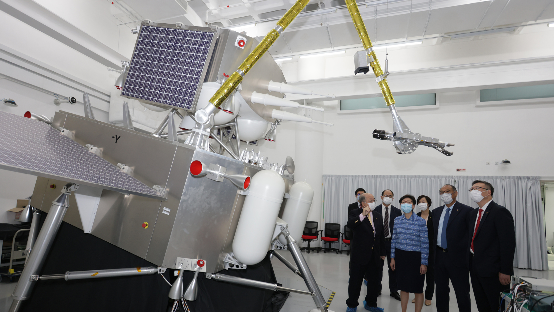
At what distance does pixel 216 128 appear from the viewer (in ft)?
14.1

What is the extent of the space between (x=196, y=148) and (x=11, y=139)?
128cm

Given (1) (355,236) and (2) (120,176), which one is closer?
(2) (120,176)

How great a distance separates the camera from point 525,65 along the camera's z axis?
29.8ft

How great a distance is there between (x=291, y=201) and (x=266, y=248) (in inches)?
61.0

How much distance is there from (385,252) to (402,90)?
6.28 m

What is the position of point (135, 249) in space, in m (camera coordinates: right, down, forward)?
(-1.27, 0.84, 2.76)

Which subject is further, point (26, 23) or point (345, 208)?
point (345, 208)

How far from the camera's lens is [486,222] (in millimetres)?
3852

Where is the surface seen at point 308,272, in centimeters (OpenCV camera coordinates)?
(38, 139, 369)

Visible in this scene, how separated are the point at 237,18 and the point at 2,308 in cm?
796

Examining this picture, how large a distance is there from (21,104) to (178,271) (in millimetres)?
6533

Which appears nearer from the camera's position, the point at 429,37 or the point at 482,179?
the point at 429,37

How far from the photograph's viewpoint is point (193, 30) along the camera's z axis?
3.70 metres

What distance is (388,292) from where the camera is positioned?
6.11m

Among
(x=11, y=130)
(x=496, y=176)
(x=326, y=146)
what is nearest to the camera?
(x=11, y=130)

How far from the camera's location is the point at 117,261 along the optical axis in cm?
294

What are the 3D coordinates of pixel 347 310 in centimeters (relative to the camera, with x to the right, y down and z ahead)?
(108, 234, 469)

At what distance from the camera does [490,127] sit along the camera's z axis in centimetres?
1072

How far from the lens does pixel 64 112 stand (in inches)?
150

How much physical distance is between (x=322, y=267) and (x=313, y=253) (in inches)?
112

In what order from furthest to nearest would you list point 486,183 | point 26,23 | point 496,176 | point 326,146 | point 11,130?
point 326,146 > point 496,176 > point 26,23 > point 486,183 > point 11,130

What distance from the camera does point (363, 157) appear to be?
12125mm
